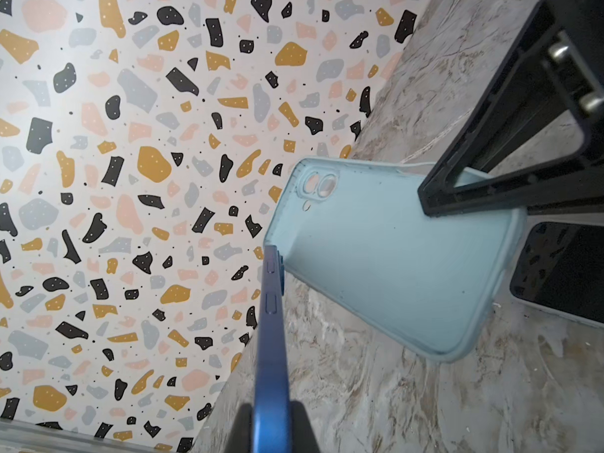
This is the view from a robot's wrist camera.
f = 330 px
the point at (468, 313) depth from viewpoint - 14.1 cm
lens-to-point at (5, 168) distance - 51.3 cm
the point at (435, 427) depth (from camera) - 33.7 cm
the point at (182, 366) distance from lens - 71.9 cm
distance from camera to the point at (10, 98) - 49.6 cm
